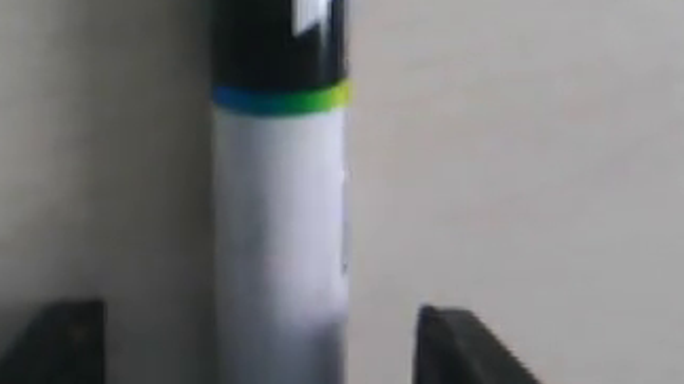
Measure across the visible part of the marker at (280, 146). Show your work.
Physical span ~ 1.4 cm
Edge pixels: (215, 148), (345, 146)
Span in the image = sqrt((345 - 215)**2 + (148 - 146)**2) = 130 px
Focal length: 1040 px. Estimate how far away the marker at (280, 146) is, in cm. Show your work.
Depth = focal length * physical span / span in the image = 1040 * 1.4 / 130 = 11.2 cm
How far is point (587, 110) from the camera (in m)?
0.13
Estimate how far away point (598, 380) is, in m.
0.14
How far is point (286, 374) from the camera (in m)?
0.11
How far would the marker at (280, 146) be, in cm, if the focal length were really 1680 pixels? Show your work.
Depth = focal length * physical span / span in the image = 1680 * 1.4 / 130 = 18.1 cm
